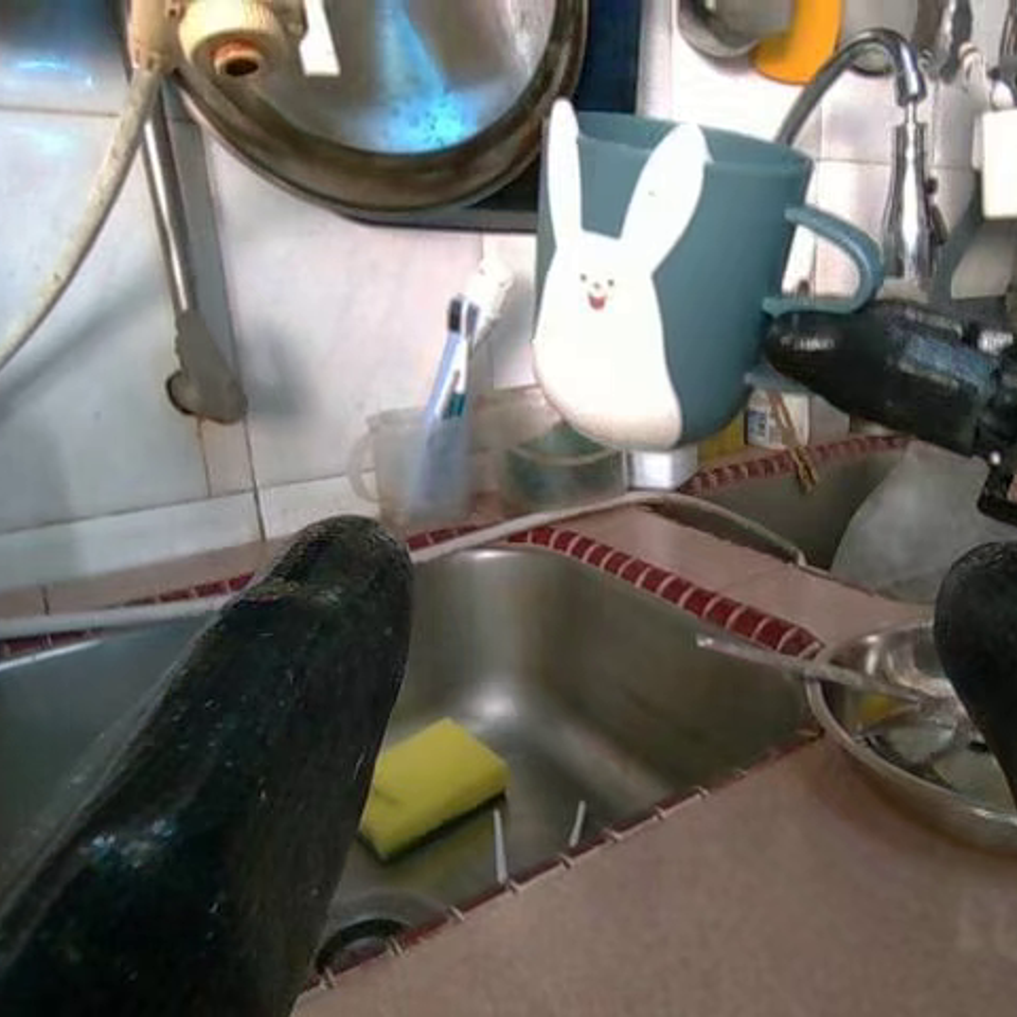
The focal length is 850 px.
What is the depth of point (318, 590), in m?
0.077
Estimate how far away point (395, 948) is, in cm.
24.7
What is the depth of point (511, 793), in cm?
56.7
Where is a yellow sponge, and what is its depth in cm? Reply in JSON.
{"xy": [431, 778], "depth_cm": 54.7}
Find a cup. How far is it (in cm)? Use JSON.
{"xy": [666, 221], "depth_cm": 23.5}
